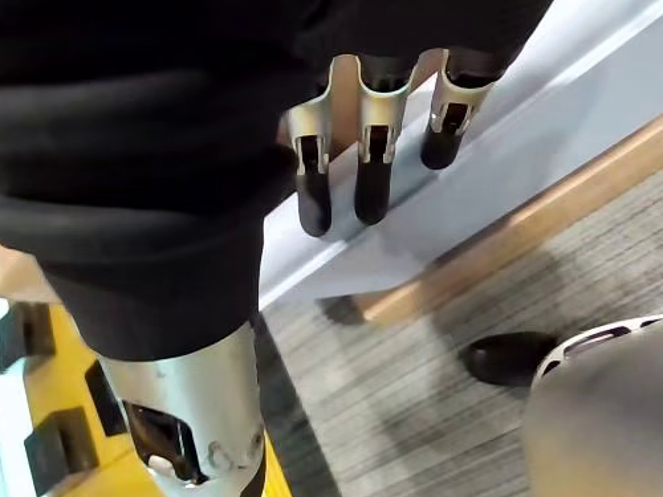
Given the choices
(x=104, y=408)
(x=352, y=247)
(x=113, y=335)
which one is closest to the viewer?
(x=113, y=335)

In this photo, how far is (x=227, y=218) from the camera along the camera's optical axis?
0.212 feet

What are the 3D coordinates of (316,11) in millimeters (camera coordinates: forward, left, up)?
(62, 2, 36)

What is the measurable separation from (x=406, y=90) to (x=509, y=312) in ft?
1.725

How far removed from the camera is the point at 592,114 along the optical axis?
0.907 ft

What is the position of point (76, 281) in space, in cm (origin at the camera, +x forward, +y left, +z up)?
(6.9, 4.5, -0.6)

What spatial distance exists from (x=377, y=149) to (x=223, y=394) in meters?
0.105

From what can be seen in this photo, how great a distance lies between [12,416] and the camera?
0.941 m

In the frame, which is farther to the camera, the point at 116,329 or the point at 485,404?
the point at 485,404

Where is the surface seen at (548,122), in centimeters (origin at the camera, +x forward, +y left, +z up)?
(23.9, -12.3, 7.2)

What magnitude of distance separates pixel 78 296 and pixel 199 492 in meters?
0.058

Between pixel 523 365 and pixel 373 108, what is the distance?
530 mm

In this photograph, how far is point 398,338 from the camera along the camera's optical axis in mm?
651

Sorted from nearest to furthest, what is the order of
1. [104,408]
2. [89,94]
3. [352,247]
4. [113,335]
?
[89,94], [113,335], [352,247], [104,408]

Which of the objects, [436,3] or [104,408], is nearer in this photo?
[436,3]

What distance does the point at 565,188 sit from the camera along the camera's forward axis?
0.440 m

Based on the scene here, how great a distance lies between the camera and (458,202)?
0.298 meters

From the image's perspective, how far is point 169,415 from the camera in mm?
83

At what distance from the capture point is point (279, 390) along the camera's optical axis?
734mm

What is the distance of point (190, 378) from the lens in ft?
0.264

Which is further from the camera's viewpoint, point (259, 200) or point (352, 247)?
point (352, 247)

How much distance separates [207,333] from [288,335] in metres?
0.682

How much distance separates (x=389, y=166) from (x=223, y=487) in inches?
4.91
